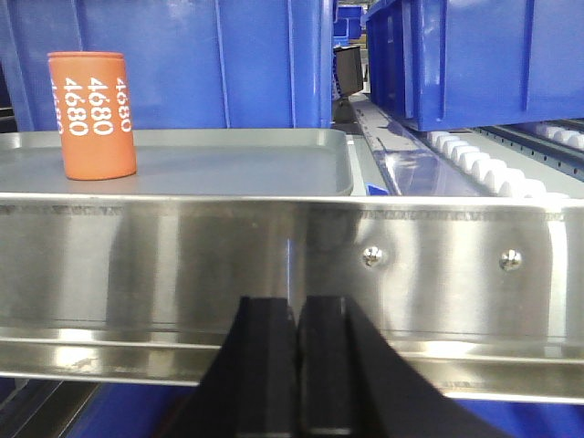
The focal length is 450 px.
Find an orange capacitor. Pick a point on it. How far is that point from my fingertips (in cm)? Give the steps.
Where the fingertips would meet: pixel (292, 316), depth ≈ 12.0 cm
Orange capacitor: pixel (91, 113), depth ≈ 28.8 cm
Forward = object depth − fingertip depth = 28.8 − 12.0 = 16.8 cm
Right of the fingertips ≈ -12.7 cm
Down from the fingertips ≈ -8.8 cm
Total distance = √(forward² + right² + down²) = √(16.8² + (-12.7)² + (-8.8)²) = 22.8 cm
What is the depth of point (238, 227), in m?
0.203
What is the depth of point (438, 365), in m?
0.203
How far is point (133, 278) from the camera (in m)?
0.208
